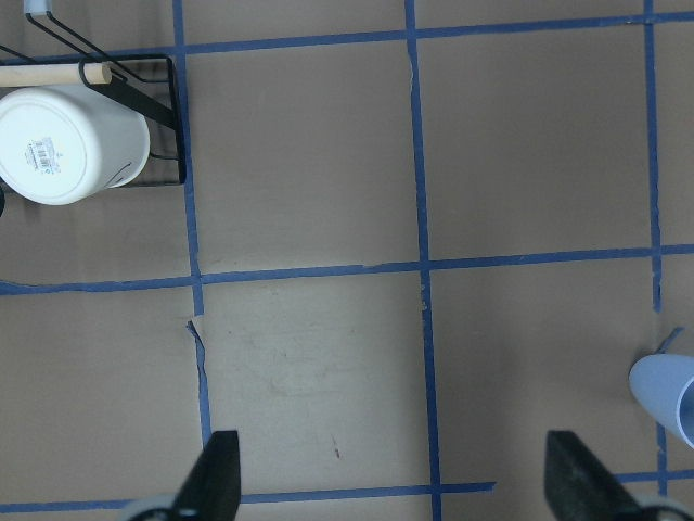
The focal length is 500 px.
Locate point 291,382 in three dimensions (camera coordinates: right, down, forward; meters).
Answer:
(-0.064, 0.130, 0.529)

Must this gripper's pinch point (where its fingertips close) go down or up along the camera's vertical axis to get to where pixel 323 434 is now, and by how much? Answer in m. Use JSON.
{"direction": "down", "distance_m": 0.127}

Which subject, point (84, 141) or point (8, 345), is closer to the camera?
point (84, 141)

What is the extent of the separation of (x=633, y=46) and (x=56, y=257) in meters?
0.635

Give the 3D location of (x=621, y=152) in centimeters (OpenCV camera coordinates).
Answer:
(27.7, -11.0, 51.4)

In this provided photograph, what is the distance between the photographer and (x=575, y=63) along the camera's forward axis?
1.675ft

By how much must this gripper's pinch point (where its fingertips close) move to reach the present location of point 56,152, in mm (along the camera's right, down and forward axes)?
(-227, -137, 205)

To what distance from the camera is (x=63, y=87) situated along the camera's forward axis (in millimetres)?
367

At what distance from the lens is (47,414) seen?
1.751 feet

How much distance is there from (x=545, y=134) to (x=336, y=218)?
9.11 inches

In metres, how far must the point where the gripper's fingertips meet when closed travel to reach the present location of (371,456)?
0.400

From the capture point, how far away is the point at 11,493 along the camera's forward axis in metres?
0.538

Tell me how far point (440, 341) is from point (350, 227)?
0.152m

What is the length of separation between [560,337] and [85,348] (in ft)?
1.640

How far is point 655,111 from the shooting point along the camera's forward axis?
20.14 inches

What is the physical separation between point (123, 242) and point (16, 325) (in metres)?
0.145

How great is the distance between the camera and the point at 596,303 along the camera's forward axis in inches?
20.55

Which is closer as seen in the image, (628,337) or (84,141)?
(84,141)

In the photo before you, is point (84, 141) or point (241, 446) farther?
point (241, 446)

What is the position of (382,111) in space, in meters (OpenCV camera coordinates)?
(0.031, -0.152, 0.515)

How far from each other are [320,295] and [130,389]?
225 millimetres

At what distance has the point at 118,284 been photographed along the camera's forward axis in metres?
0.527

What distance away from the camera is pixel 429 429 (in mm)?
530

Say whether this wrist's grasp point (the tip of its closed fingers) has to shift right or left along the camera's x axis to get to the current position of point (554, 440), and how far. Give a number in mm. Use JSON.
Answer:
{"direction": "right", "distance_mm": 45}

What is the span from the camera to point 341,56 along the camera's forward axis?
51.3 centimetres
